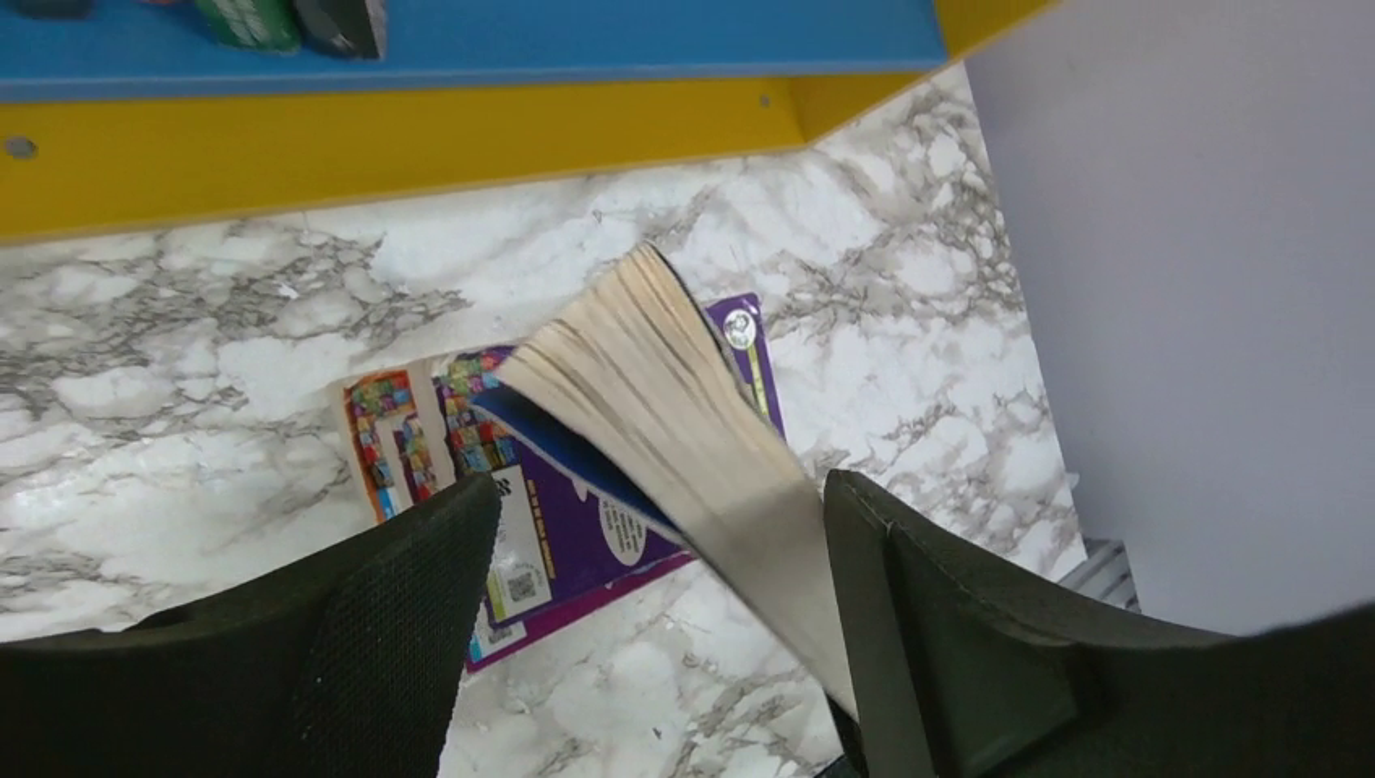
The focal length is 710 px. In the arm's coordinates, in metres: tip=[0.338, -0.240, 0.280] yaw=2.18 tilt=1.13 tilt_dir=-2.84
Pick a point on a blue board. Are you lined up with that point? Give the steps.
Blue board: pixel (135, 52)
Going straight down, the gripper lands at: (659, 485)
Gap right in the image ~ -0.112 m
Gap up in the image ~ 0.128 m
Image right, in the arm's axes = (cos(yaw), sin(yaw)) = (cos(2.18), sin(2.18)) = (-0.572, 0.820)
Image up, in the arm's axes = (-sin(yaw), cos(yaw)) = (-0.820, -0.572)
Move = gap right * image right + gap up * image up = -0.112 * (-0.572, 0.820) + 0.128 * (-0.820, -0.572) = (-0.041, -0.165) m
Target = tip + move = (0.338, -0.240) + (-0.041, -0.165) = (0.297, -0.405) m
Distance to move = sqrt((-0.041)**2 + (-0.165)**2) = 0.170 m
Lined up (within 0.02 m)? 0.170 >= 0.02, so no
